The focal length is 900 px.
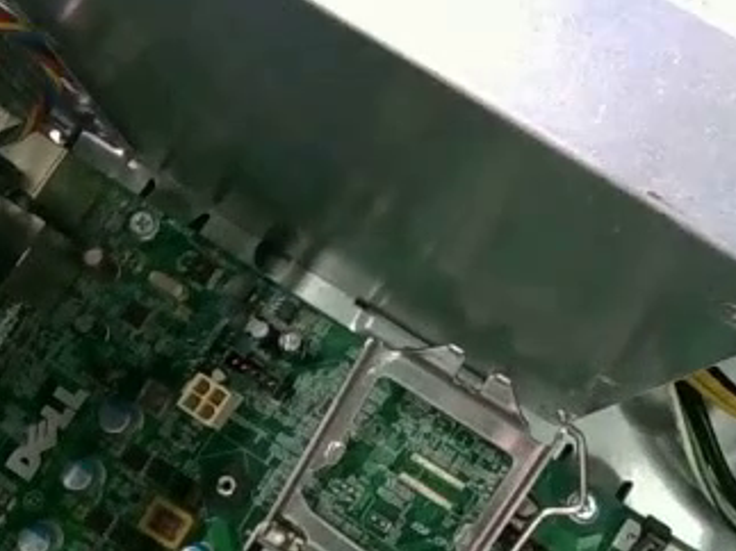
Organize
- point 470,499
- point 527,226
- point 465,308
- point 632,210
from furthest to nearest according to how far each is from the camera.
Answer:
point 470,499, point 465,308, point 527,226, point 632,210

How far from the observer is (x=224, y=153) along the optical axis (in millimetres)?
181

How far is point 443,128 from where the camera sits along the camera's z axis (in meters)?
0.103

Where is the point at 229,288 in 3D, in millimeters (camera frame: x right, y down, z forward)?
(-36, 4, 233)

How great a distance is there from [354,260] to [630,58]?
11.3 cm

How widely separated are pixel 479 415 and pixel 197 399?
69 millimetres

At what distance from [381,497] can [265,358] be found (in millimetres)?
45

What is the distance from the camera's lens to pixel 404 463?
22.0cm

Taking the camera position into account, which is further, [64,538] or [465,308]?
[64,538]

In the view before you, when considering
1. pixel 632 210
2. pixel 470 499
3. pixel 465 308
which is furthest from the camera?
pixel 470 499

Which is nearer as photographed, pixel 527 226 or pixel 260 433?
pixel 527 226

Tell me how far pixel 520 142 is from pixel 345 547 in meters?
0.144

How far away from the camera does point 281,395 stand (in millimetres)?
225

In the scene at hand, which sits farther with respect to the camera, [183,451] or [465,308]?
[183,451]

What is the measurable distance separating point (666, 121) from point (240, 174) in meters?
0.113

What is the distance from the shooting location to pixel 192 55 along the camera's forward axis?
13.6cm

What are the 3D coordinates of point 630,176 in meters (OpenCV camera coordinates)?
(0.025, -0.009, 0.089)

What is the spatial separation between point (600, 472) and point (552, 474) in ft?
0.054

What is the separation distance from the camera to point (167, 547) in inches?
8.48

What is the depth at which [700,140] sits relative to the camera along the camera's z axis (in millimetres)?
89

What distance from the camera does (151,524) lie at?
21.3 centimetres

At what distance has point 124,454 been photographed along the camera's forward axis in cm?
22.3

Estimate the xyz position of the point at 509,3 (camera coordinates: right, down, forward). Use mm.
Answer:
(14, -27, 93)
